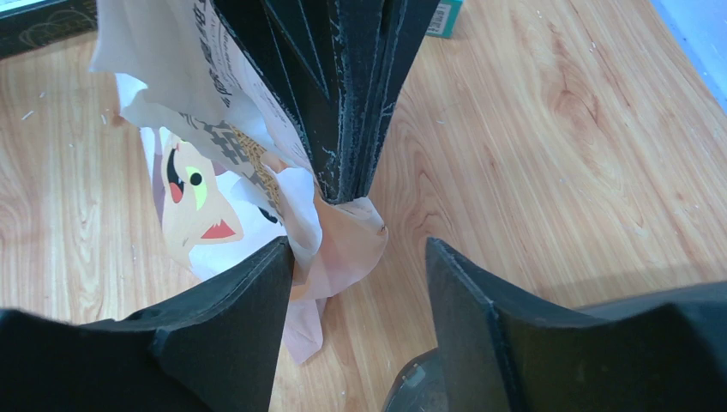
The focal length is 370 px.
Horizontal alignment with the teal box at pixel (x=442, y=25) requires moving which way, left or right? Right.
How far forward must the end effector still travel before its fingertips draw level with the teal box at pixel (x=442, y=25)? 30 centimeters.
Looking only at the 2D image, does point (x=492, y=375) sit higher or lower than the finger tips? Lower.
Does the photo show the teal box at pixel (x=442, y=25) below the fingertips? No.
